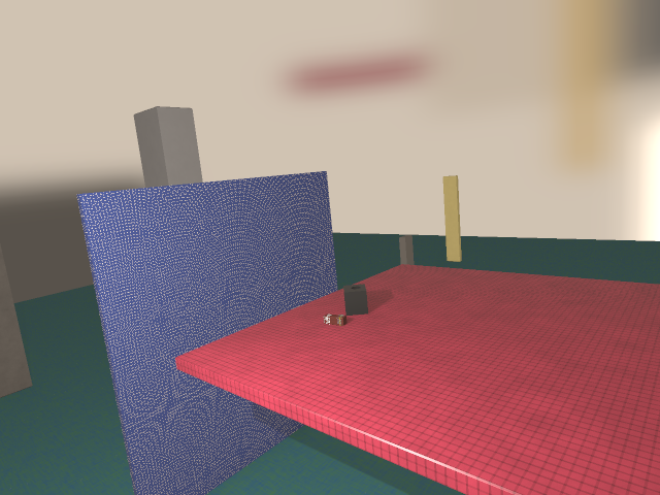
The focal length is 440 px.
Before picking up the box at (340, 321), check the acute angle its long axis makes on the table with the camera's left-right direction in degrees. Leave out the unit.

31

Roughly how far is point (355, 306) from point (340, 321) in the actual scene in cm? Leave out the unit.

7.9

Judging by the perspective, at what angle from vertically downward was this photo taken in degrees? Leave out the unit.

80

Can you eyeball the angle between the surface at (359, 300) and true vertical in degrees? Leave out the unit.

0

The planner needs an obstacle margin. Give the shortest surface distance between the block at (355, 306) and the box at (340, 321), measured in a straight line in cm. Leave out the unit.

4.9

